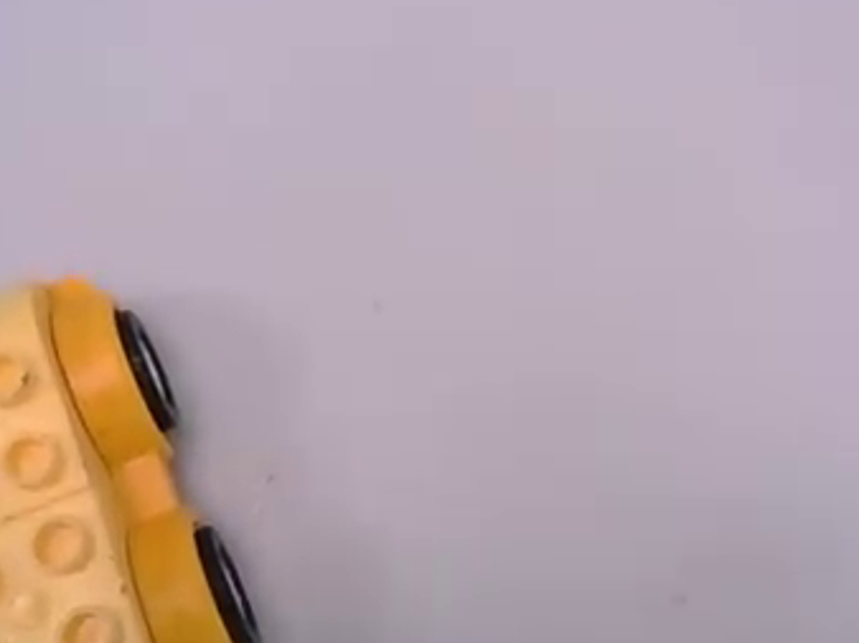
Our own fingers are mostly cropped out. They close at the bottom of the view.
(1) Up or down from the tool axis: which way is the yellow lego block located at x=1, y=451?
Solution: down
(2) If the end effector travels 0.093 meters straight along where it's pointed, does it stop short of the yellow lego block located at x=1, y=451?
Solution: no
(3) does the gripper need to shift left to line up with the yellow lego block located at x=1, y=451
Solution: yes
